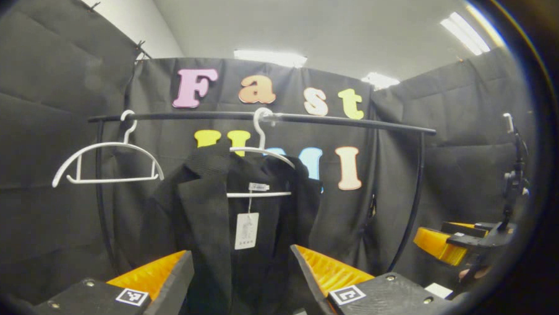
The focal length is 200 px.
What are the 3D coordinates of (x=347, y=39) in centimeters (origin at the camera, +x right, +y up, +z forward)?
(119.1, 201.8, 244.9)

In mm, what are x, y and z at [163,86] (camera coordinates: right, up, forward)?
(-756, 551, 1077)

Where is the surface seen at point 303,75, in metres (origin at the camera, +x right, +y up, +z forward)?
(0.189, 0.635, 1.266)

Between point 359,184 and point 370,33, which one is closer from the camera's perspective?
point 359,184

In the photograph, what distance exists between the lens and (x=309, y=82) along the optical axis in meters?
1.244

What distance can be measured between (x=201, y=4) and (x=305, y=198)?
9.468 feet

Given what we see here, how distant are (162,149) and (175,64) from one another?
730 mm

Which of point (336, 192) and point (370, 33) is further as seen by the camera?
point (370, 33)

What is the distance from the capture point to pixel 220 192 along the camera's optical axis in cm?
26.2

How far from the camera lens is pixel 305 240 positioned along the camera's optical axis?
407 mm

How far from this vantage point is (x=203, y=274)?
0.730ft

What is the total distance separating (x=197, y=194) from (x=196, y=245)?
84 mm

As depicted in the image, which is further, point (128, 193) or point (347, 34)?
point (347, 34)

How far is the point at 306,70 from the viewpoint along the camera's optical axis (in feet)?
4.187

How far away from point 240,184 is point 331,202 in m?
0.761

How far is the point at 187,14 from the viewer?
1.833 metres

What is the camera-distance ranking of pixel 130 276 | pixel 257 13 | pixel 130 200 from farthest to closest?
pixel 257 13 → pixel 130 200 → pixel 130 276

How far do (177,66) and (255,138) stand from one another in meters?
0.828

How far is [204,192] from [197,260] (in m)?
0.115

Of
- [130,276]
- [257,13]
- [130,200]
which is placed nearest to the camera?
[130,276]

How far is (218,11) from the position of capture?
1.904 meters

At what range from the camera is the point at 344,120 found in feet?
1.388

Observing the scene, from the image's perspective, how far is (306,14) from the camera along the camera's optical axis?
2019 mm
